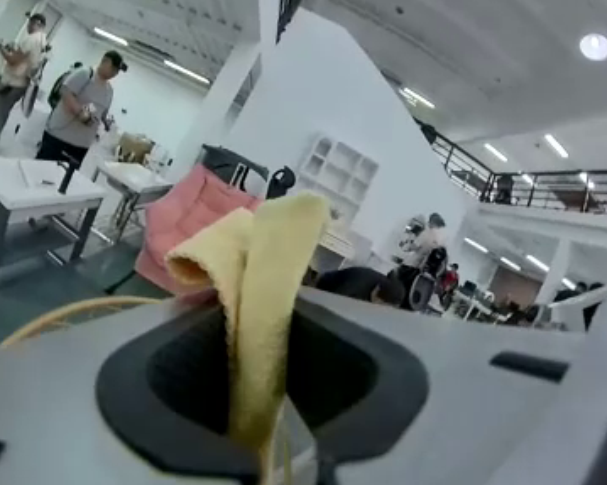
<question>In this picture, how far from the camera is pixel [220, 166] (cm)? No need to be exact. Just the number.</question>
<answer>211</answer>
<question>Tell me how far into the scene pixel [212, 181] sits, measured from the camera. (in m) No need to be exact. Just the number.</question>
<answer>1.73</answer>
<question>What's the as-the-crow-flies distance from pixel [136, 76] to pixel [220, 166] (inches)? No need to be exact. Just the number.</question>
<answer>168</answer>
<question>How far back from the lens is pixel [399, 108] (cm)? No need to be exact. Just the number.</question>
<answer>363</answer>
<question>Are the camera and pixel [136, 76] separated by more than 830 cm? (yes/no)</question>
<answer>No.</answer>
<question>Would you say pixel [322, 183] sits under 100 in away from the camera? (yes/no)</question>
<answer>No.</answer>
